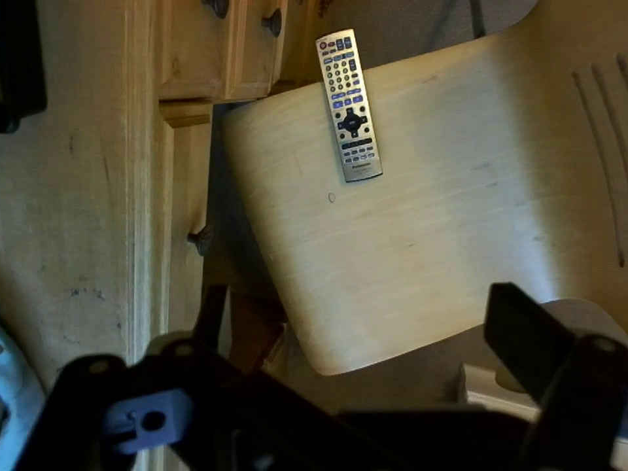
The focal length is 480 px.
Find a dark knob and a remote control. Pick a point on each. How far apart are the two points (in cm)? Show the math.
Dark knob: pixel (271, 21), depth ≈ 57.5 cm
Remote control: pixel (335, 44), depth ≈ 62.2 cm
Difference in the image plane ≈ 8.3 cm
Depth difference = 62.2 − 57.5 = 4.7 cm
Straight-line distance = √(difference in the image plane² + depth difference²) = √(8.3² + 4.7²) = 9.5 cm
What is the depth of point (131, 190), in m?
0.376
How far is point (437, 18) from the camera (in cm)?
91.7
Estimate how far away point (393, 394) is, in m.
1.222
